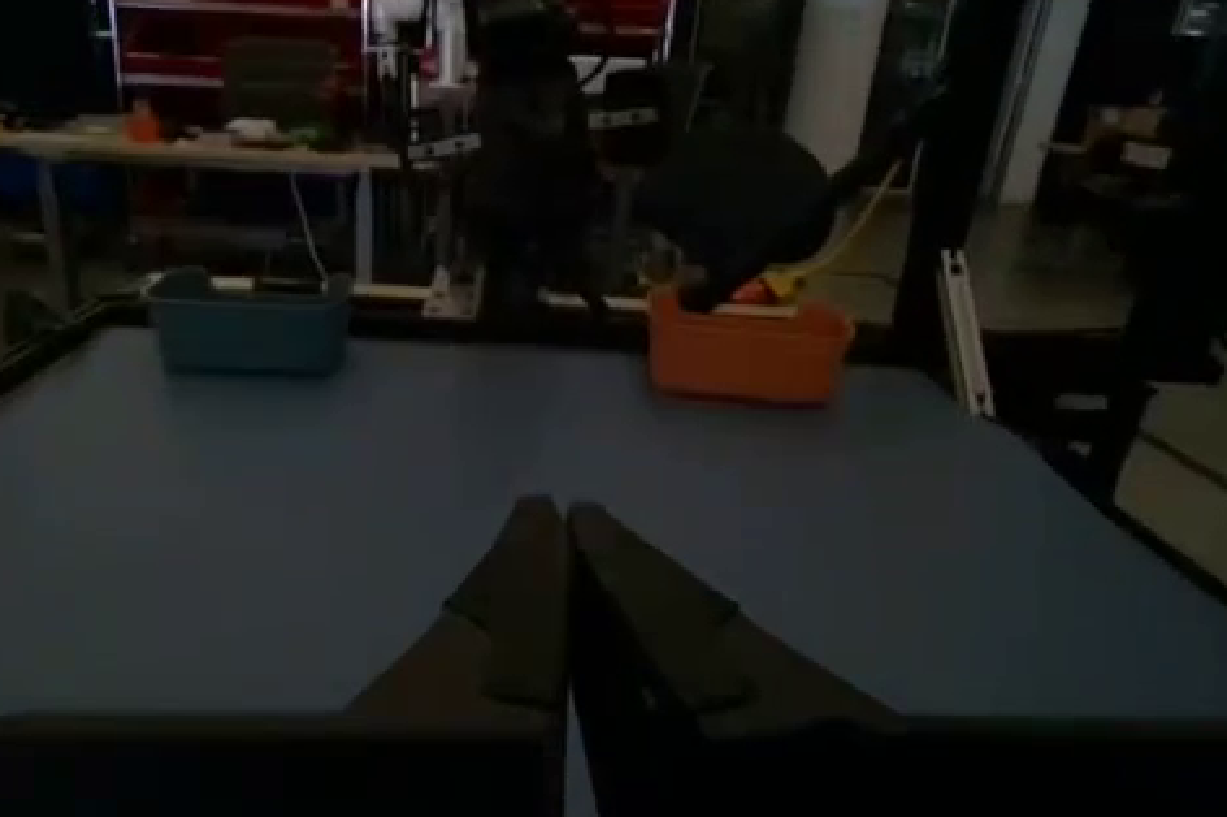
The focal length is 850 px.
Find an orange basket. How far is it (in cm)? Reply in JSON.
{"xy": [747, 347], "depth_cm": 62.4}
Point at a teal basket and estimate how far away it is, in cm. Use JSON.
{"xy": [248, 321], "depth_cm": 62.3}
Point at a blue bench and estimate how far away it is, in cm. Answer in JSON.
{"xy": [183, 524], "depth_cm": 44.9}
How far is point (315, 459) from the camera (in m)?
0.526
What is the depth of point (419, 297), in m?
0.817
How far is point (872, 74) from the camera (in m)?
4.358
